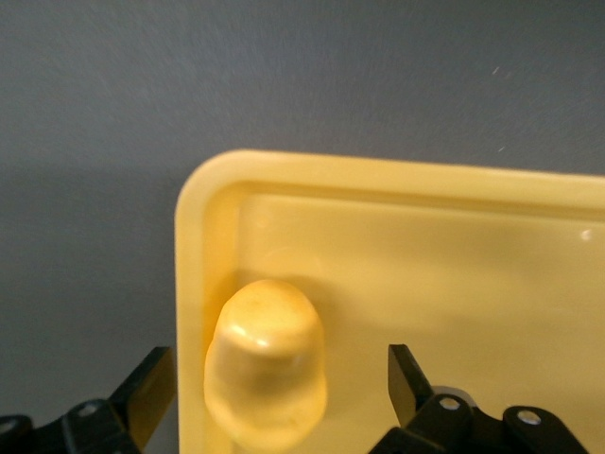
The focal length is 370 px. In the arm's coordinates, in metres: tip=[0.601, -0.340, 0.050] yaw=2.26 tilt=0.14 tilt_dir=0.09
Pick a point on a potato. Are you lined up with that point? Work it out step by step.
Potato: at (267, 363)
Going straight down, the gripper lands at: (283, 364)
Gap right in the image ≈ -0.007 m
Gap up in the image ≈ 0.001 m
Image right, in the arm's axes = (cos(yaw), sin(yaw)) = (cos(2.26), sin(2.26)) = (-0.636, 0.772)
Image up, in the arm's axes = (-sin(yaw), cos(yaw)) = (-0.772, -0.636)
Move = gap right * image right + gap up * image up = -0.007 * (-0.636, 0.772) + 0.001 * (-0.772, -0.636) = (0.004, -0.006) m
Goal = tip + move = (0.601, -0.340) + (0.004, -0.006) = (0.605, -0.346) m
Length of the move = sqrt(0.004^2 + (-0.006)^2) = 0.007 m
Lined up (within 0.02 m)? 0.007 < 0.02, so yes
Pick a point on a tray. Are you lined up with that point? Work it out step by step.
Tray: at (425, 256)
Going straight down, the gripper lands at: (283, 364)
Gap right in the image ≈ 0.072 m
Gap up in the image ≈ 0.039 m
Image right, in the arm's axes = (cos(yaw), sin(yaw)) = (cos(2.26), sin(2.26)) = (-0.636, 0.772)
Image up, in the arm's axes = (-sin(yaw), cos(yaw)) = (-0.772, -0.636)
Move = gap right * image right + gap up * image up = 0.072 * (-0.636, 0.772) + 0.039 * (-0.772, -0.636) = (-0.076, 0.031) m
Goal = tip + move = (0.601, -0.340) + (-0.076, 0.031) = (0.525, -0.309) m
Length of the move = sqrt((-0.076)^2 + 0.031^2) = 0.082 m
Lined up (within 0.02 m)? 0.082 >= 0.02, so no
